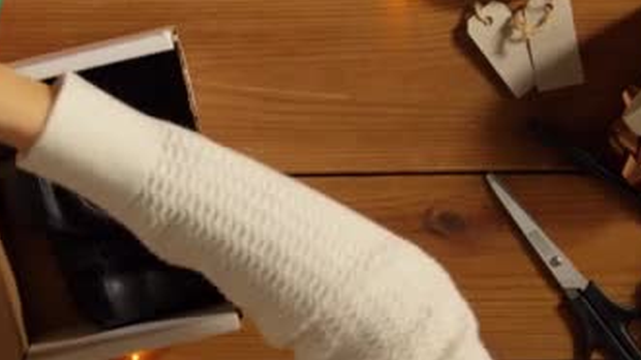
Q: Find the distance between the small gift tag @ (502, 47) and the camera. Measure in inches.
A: 37.2in.
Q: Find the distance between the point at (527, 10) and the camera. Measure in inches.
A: 37.3in.
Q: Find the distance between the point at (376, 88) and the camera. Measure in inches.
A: 37.4in.
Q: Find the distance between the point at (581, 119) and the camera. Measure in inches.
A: 37.7in.
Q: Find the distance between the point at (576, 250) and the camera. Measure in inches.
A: 37.5in.
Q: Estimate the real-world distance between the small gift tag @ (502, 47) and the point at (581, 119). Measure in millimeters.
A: 70mm.
